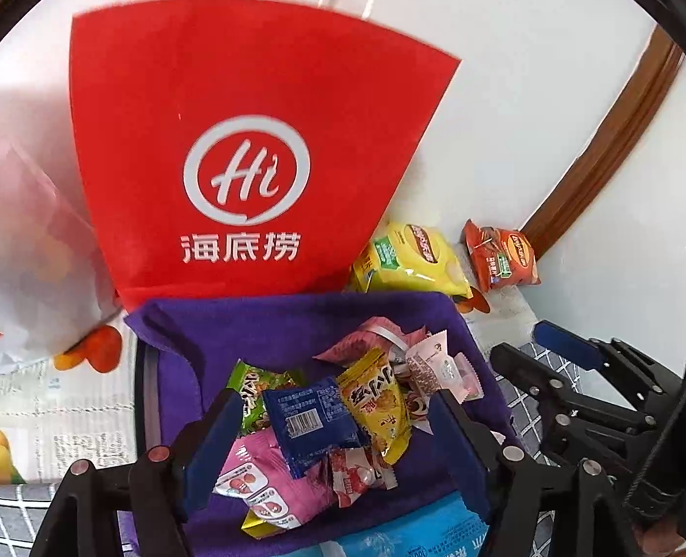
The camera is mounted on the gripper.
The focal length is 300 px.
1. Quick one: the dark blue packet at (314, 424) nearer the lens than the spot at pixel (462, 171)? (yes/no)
yes
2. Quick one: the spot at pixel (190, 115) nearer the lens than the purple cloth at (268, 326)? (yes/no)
yes
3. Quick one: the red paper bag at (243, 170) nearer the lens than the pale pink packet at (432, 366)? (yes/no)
yes
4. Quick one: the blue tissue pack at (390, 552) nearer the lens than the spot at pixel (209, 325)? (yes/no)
yes
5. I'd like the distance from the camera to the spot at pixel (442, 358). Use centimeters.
about 25.2 centimeters
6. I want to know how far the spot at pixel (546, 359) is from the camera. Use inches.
about 15.6 inches
